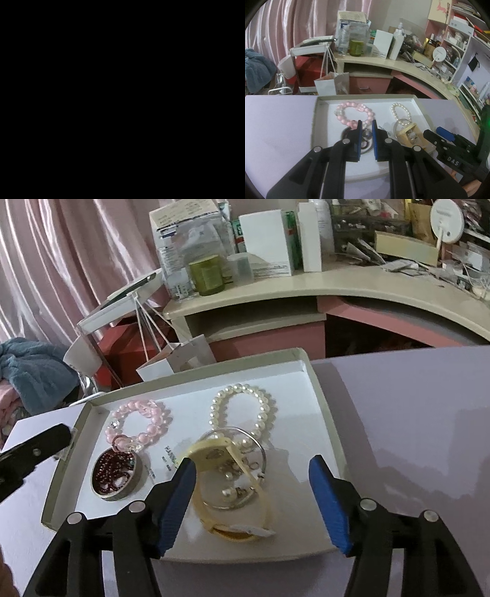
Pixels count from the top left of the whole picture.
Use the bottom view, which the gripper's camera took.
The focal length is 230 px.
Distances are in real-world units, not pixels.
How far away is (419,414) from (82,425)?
0.394 m

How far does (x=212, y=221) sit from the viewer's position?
1.497ft

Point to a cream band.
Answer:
(213,455)

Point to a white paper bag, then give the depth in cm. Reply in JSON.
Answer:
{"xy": [175, 363], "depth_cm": 52.1}

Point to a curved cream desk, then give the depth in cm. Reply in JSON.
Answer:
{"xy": [364, 289], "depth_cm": 41.1}

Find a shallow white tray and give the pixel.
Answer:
(235, 555)

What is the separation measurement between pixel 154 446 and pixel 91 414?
0.456 ft

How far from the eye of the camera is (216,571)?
0.409 ft

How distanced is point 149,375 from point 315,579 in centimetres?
54.9

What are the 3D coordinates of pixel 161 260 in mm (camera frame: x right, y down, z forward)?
(-209, -341, 466)

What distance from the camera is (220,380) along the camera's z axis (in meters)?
0.253

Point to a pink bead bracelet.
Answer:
[159,418]

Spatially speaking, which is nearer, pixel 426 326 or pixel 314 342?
pixel 426 326

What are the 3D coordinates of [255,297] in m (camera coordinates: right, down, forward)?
(0.024, -0.228, 0.482)

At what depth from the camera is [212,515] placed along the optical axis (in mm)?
155

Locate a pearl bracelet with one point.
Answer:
(215,414)

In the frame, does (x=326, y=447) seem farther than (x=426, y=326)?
No

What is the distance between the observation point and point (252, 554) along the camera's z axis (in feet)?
0.423

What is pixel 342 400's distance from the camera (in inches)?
7.99

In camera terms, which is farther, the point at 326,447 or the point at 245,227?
the point at 245,227

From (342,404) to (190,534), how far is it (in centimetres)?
17.2

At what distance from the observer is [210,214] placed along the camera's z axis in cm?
49.1

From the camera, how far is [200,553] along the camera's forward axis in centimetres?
13.6
